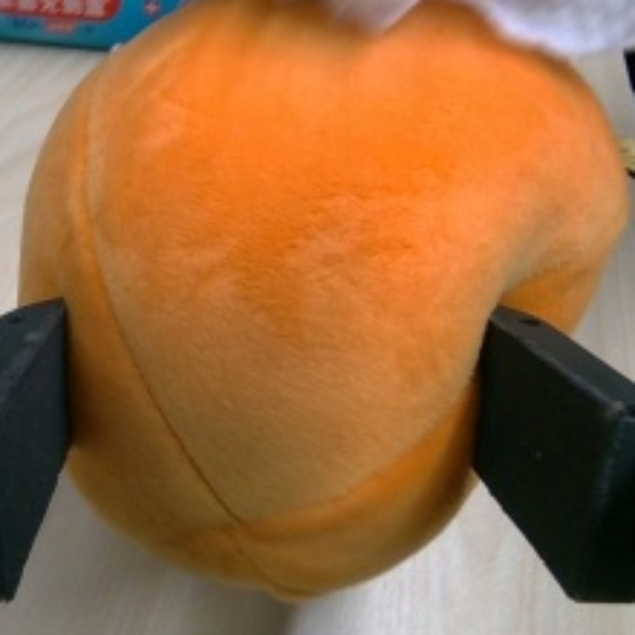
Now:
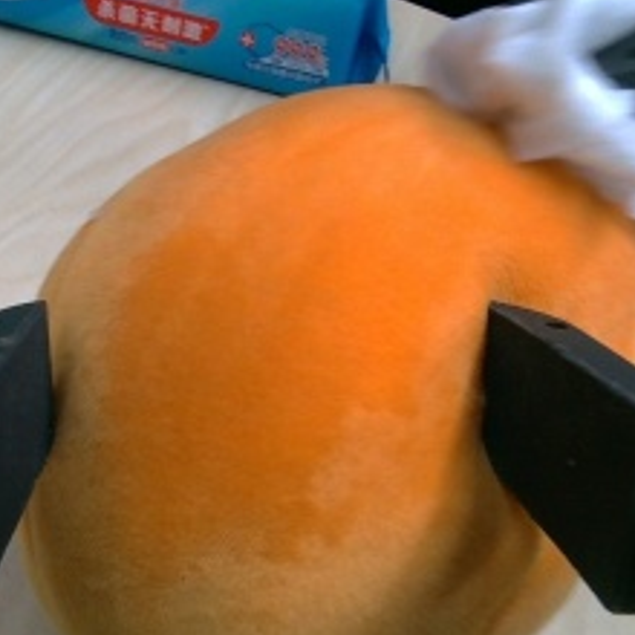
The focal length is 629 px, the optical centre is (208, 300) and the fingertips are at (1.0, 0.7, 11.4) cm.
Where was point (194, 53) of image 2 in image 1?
[101, 30]
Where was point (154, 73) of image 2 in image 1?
[65, 57]
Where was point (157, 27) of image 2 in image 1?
[58, 9]
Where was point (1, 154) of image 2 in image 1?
out of view
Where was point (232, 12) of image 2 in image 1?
out of view
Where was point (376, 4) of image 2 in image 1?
out of view
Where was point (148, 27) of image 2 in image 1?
[49, 10]
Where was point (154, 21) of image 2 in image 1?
[54, 3]
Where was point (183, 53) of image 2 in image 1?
[90, 31]
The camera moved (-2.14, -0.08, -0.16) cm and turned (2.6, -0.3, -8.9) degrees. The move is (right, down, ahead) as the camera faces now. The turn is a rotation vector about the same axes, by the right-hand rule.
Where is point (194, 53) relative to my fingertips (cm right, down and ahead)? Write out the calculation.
In image 1: (101, 30)
Lens distortion: small
Corrected for the turn = (101, 30) rotated by (-2.6, 0.3, 8.9) degrees = (146, 51)
Parallax in x = 146 - 194 = -48 px
Pixels from centre = 146 - 208 = -62 px
Depth = (focal length × move right - pixels from centre × move ahead) / parallax = (629 × (-2.14) - (-62) × (-0.16)) / (-48) = (-1346.06 - 9.92) / (-48) = -1355.98 / (-48) = 28.2 cm
Right of the camera = (x - centre x) × depth / focal length = (194 - 208) × 28.2 / 629 = -0.6 cm
Down from the camera = (y - centre y) × depth / focal length = (53 - 300) × 28.2 / 629 = -11.1 cm
From the fingertips = (right, down, depth) - fingertips = (-0.6, -11.1, 28.2) - (1.0, 0.7, 11.4) = (-1.6, -11.8, 16.8) cm
If I closed now, would that point be between the fingertips? no
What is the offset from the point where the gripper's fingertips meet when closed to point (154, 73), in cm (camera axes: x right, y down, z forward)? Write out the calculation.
In image 1: (65, 57)
Lens distortion: small
Corrected for the turn = (65, 57) rotated by (-2.6, 0.3, 8.9) degrees = (107, 71)
Parallax in x = 107 - 154 = -47 px
Pixels from centre = 107 - 208 = -101 px
Depth = (focal length × move right - pixels from centre × move ahead) / parallax = (629 × (-2.14) - (-101) × (-0.16)) / (-47) = (-1346.06 - 16.16) / (-47) = -1362.22 / (-47) = 29.0 cm
Right of the camera = (x - centre x) × depth / focal length = (154 - 208) × 29.0 / 629 = -2.5 cm
Down from the camera = (y - centre y) × depth / focal length = (73 - 300) × 29.0 / 629 = -10.5 cm
From the fingertips = (right, down, depth) - fingertips = (-2.5, -10.5, 29.0) - (1.0, 0.7, 11.4) = (-3.5, -11.2, 17.6) cm
If I closed now, would that point be between the fingertips? no
